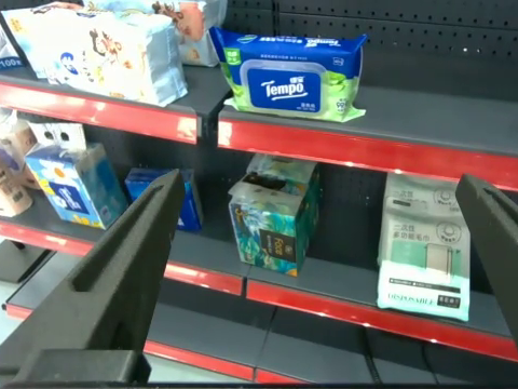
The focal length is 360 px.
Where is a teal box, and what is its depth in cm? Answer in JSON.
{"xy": [75, 174], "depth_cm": 71.1}
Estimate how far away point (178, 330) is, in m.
0.977
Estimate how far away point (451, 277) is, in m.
0.686
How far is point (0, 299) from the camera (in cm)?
116.7
